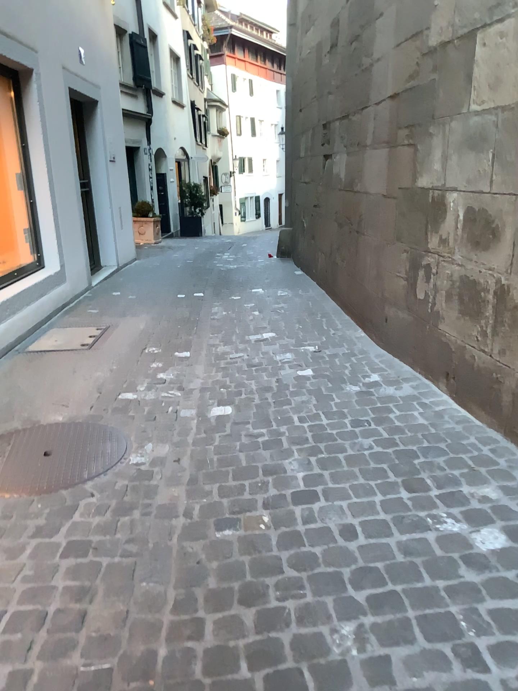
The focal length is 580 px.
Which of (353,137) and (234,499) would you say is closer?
(234,499)

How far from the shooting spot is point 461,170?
9.00 feet

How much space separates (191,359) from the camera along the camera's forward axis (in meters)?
3.85

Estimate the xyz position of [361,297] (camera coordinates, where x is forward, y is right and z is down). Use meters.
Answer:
(4.38, 0.79, -0.31)

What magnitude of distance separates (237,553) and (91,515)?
0.60 meters

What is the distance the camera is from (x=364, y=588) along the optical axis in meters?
1.68

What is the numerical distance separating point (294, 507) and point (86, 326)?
10.0 feet

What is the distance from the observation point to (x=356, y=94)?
4.39 meters

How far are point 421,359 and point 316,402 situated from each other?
28.0 inches

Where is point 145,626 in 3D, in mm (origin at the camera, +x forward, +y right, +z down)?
(1604, -312, 801)

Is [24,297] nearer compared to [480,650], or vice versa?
[480,650]

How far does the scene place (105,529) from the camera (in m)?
2.04

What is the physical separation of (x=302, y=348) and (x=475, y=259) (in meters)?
1.49

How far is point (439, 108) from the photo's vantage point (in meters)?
2.93

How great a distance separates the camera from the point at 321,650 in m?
1.48

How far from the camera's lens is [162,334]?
4.42 meters

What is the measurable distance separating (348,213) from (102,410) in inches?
106

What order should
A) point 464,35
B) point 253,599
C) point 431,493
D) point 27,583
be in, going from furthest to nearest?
point 464,35 → point 431,493 → point 27,583 → point 253,599

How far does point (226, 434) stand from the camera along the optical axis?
2742 mm

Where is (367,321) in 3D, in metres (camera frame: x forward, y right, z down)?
(4.25, 0.80, -0.12)

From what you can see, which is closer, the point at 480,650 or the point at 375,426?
the point at 480,650

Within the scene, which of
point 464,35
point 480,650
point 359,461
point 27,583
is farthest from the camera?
point 464,35

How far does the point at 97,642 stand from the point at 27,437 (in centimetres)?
143
